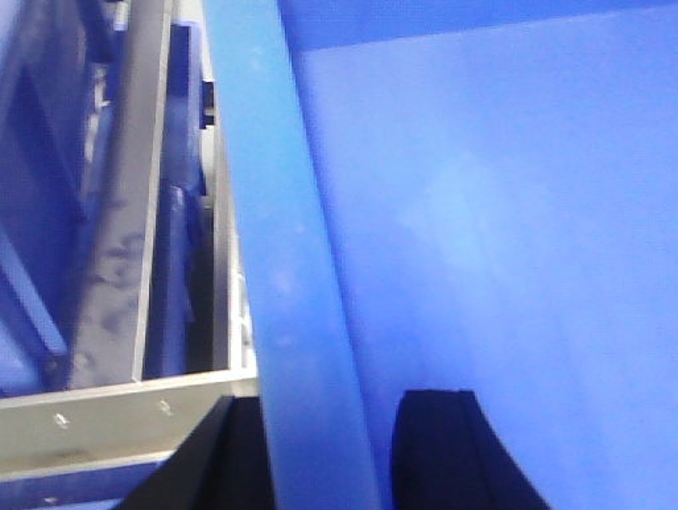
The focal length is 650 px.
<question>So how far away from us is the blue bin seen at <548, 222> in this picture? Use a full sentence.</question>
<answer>The distance between the lens and the blue bin seen at <548, 222> is 29.3 cm.</answer>
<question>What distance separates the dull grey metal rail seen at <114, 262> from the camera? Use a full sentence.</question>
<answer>From where the picture was taken, the dull grey metal rail seen at <114, 262> is about 40.1 cm away.</answer>
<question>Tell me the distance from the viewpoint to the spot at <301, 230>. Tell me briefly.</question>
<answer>The spot at <301, 230> sits 11.7 cm from the camera.</answer>
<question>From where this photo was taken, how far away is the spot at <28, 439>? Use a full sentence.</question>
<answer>From the viewpoint of this photo, the spot at <28, 439> is 35.8 cm away.</answer>
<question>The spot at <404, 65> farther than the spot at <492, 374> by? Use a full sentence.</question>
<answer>Taking the spot at <492, 374> as the reference, the spot at <404, 65> is farther away by 5.3 cm.</answer>
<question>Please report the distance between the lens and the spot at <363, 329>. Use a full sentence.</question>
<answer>Judging by eye, the spot at <363, 329> is 26.4 cm from the camera.</answer>
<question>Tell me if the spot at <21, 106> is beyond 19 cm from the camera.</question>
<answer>yes</answer>
